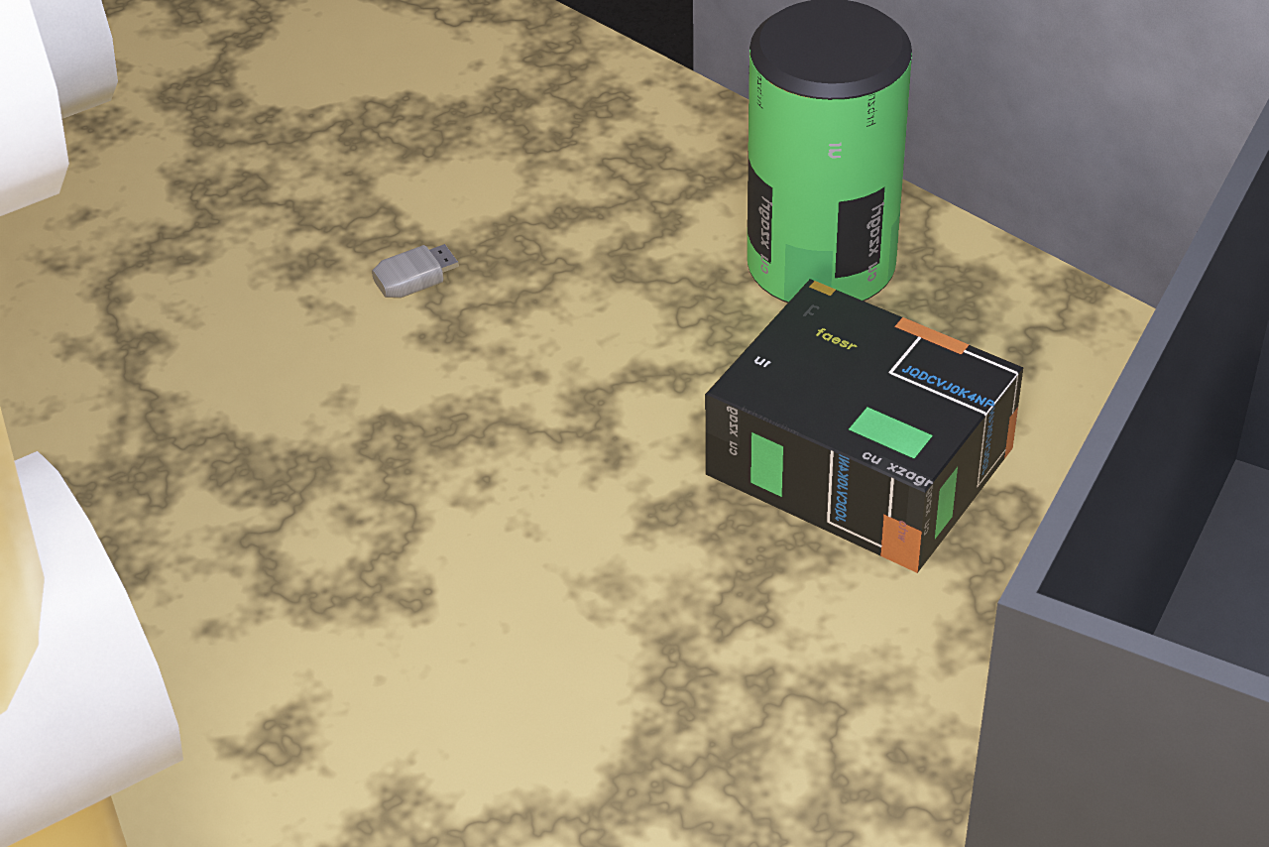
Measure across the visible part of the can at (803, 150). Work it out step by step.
True size ≈ 6.4 cm
Edge pixels: (749, 150), (904, 152)
Apparent size = sqrt((904 - 749)^2 + (152 - 150)^2) = 155 px
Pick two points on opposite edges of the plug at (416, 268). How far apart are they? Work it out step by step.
True size ≈ 3.7 cm
Edge pixels: (377, 284), (453, 255)
Apparent size = sqrt((453 - 377)^2 + (284 - 255)^2) = 81 px
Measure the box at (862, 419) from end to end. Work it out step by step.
True size ≈ 11.1 cm
Edge pixels: (735, 361), (988, 478)
Apparent size = sqrt((988 - 735)^2 + (478 - 361)^2) = 279 px
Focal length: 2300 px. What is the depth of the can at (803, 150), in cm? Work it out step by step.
Distance = focal length * true size / apparent size = 2300 * 6.4 / 155 = 95.0 cm
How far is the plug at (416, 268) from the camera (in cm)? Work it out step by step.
Distance = focal length * true size / apparent size = 2300 * 3.7 / 81 = 105.1 cm
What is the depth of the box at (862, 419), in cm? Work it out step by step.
Distance = focal length * true size / apparent size = 2300 * 11.1 / 279 = 91.5 cm
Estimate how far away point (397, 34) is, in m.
1.152
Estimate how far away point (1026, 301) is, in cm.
100.2
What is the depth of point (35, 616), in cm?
57.7
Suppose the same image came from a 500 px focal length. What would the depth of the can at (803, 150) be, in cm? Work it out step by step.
Distance = focal length * true size / apparent size = 500 * 6.4 / 155 = 20.6 cm
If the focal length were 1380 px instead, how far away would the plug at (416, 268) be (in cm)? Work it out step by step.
Distance = focal length * true size / apparent size = 1380 * 3.7 / 81 = 63.0 cm
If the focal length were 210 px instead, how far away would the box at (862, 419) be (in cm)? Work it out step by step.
Distance = focal length * true size / apparent size = 210 * 11.1 / 279 = 8.4 cm
